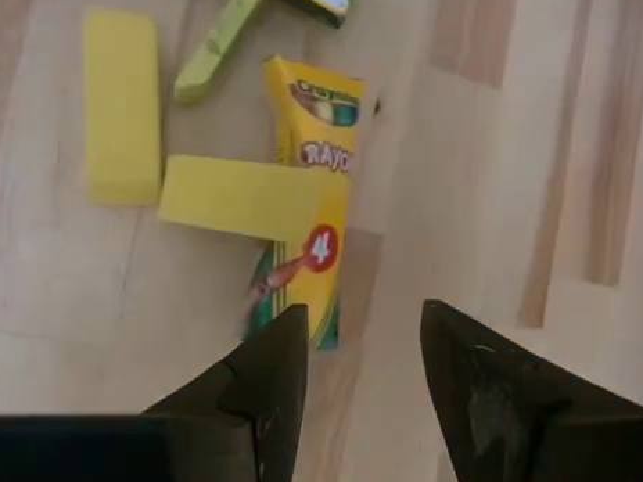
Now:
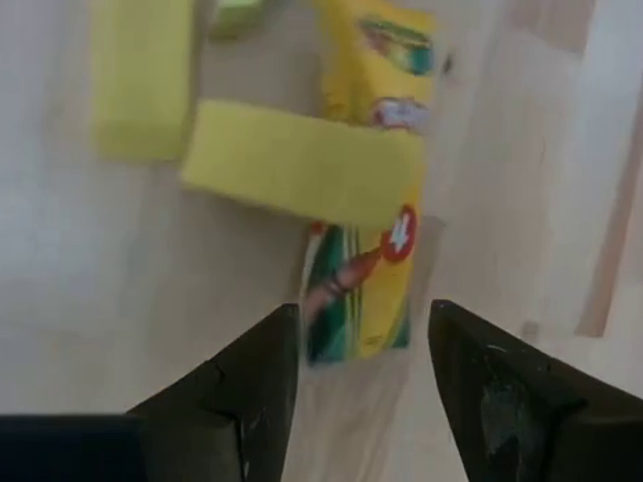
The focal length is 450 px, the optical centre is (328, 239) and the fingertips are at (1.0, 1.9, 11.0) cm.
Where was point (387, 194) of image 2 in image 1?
[306, 220]
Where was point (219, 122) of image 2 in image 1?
[184, 171]
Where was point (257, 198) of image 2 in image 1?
[215, 227]
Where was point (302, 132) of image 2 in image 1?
[249, 174]
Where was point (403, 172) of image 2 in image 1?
[322, 200]
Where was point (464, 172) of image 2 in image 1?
[398, 193]
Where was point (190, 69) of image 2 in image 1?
[160, 133]
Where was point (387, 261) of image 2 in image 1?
[311, 269]
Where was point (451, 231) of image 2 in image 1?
[389, 242]
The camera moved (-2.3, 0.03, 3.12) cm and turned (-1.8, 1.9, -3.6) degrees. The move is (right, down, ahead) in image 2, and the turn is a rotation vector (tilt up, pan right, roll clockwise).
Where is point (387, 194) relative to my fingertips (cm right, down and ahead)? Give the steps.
Same point in image 1: (306, 220)
Lens distortion: small
Corrected for the turn = (306, 220) rotated by (1.8, -1.9, 3.6) degrees = (293, 204)
Disparity in x = 293 - 387 = -94 px
Pixels from centre = 293 - 328 = -35 px
Depth = (focal length × move right - pixels from centre × move ahead) / disparity = (450 × (-2.3) - (-35) × 3.12) / (-94) = (-1035 - (-109.2)) / (-94) = -925.8 / (-94) = 9.8 cm
Right of the camera = (x - centre x) × depth / focal length = (387 - 328) × 9.8 / 450 = 1.3 cm
Down from the camera = (y - centre y) × depth / focal length = (194 - 239) × 9.8 / 450 = -1.0 cm
From the fingertips = (right, down, depth) - fingertips = (1.3, -1.0, 9.8) - (1.0, 1.9, 11.0) = (0.3, -2.9, -1.2) cm
Between the fingers? no
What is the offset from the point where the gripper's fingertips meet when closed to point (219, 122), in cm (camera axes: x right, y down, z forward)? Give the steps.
Same point in image 1: (184, 171)
Lens distortion: small
Corrected for the turn = (184, 171) rotated by (1.8, -1.9, 3.6) degrees = (172, 146)
Disparity in x = 172 - 219 = -47 px
Pixels from centre = 172 - 328 = -156 px
Depth = (focal length × move right - pixels from centre × move ahead) / disparity = (450 × (-2.3) - (-156) × 3.12) / (-47) = (-1035 - (-486.72)) / (-47) = -548.28 / (-47) = 11.7 cm
Right of the camera = (x - centre x) × depth / focal length = (219 - 328) × 11.7 / 450 = -2.8 cm
Down from the camera = (y - centre y) × depth / focal length = (122 - 239) × 11.7 / 450 = -3.0 cm
From the fingertips = (right, down, depth) - fingertips = (-2.8, -3.0, 11.7) - (1.0, 1.9, 11.0) = (-3.8, -4.9, 0.7) cm
Between the fingers? no
